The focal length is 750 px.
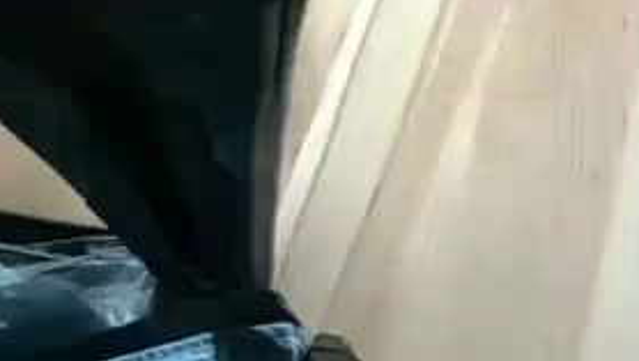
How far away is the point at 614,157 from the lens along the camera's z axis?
0.768 feet

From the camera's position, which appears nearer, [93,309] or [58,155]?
[58,155]

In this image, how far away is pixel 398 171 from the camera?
0.687 ft

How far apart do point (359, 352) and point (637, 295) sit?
0.085 meters

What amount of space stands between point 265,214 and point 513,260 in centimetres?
11.1

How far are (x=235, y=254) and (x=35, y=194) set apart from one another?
3.01 inches

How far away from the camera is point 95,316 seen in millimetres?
164

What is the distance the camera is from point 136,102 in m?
0.105

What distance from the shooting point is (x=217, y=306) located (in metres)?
0.139

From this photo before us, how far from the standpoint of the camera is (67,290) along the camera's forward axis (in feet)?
0.544

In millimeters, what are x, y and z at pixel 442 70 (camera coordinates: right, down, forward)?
(35, -32, 227)

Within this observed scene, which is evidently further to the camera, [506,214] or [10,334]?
[506,214]

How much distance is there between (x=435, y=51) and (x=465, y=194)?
0.045 meters

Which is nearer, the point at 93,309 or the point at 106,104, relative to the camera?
the point at 106,104

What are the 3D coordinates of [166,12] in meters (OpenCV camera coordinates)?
(-0.019, -0.021, 0.092)

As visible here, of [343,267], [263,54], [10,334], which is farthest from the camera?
[343,267]

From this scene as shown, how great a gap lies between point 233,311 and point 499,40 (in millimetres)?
136

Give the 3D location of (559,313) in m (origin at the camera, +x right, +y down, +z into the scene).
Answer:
(0.064, 0.036, 0.208)

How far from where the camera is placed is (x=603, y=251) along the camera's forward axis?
22.0 centimetres

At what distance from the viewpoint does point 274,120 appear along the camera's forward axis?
106 mm

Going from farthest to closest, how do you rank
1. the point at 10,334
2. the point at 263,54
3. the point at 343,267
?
the point at 343,267 > the point at 10,334 > the point at 263,54

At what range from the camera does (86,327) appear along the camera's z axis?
6.37 inches

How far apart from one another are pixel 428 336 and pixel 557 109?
0.084 meters
